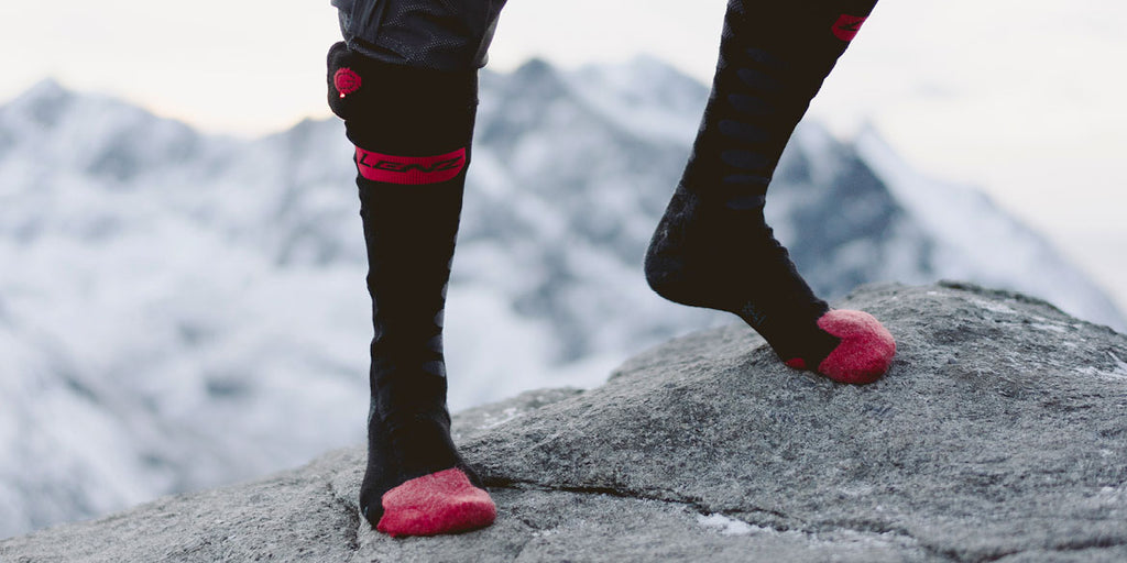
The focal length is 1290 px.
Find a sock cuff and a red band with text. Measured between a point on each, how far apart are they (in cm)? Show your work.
Sock cuff: pixel (402, 105), depth ≈ 112.1 cm
Red band with text: pixel (409, 167), depth ≈ 115.5 cm
Offset across the image ≈ 5.1 cm
Depth offset = 115.5 - 112.1 = 3.4 cm
Straight-line distance = √(offset across the image² + depth offset²) = √(5.1² + 3.4²) = 6.1 cm
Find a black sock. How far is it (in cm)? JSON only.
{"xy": [406, 255], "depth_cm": 119.1}
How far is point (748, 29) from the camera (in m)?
1.247
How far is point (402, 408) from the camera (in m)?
1.218
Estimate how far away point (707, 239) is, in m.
1.344
